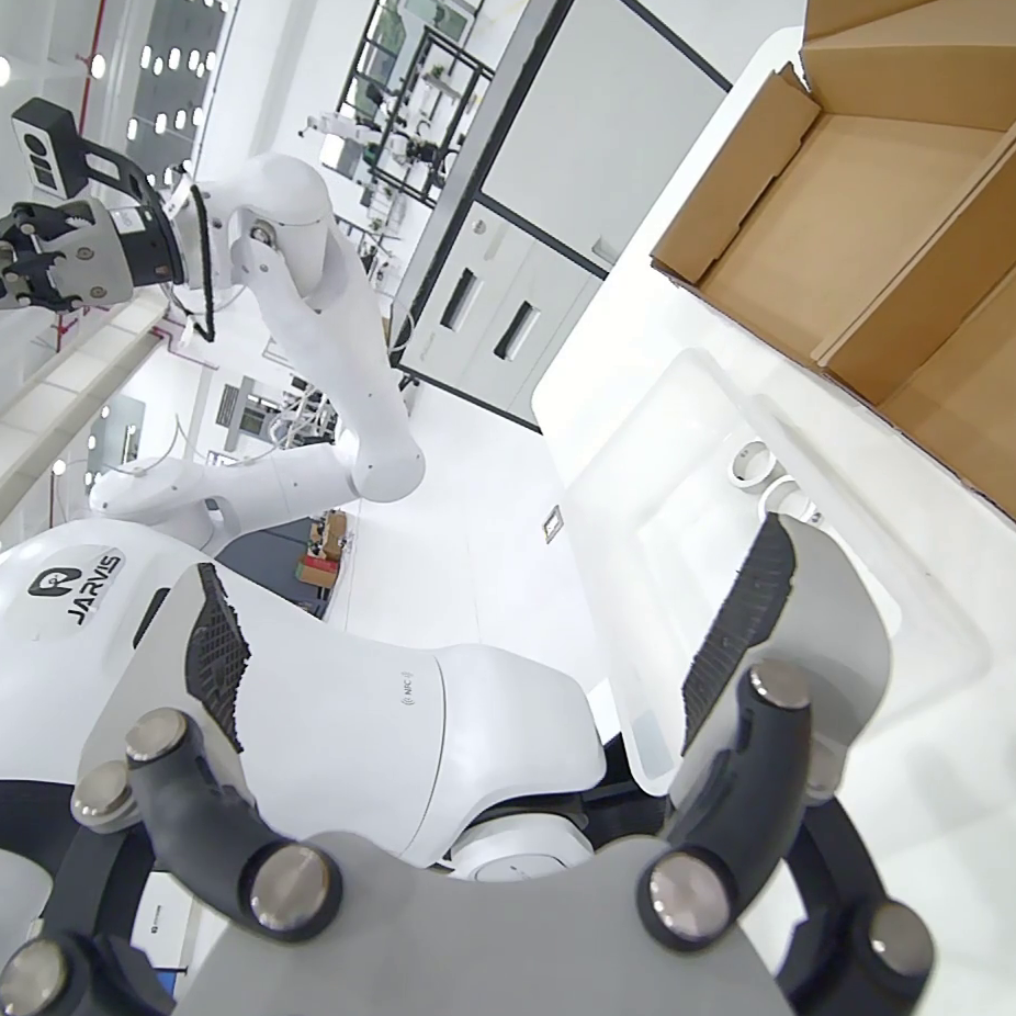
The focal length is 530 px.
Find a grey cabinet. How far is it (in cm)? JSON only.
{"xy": [503, 291], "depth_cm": 101.7}
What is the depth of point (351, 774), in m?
0.458
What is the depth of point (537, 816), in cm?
50.4
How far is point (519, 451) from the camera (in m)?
2.775
